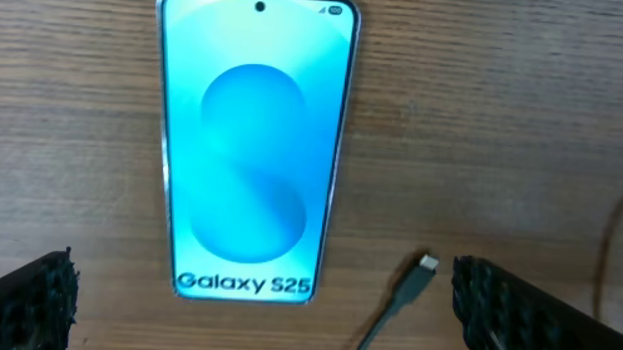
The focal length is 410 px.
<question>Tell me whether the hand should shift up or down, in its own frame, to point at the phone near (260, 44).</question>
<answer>It's up.</answer>
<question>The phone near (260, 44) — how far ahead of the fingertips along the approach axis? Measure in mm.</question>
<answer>Roughly 74 mm ahead of the tips.</answer>
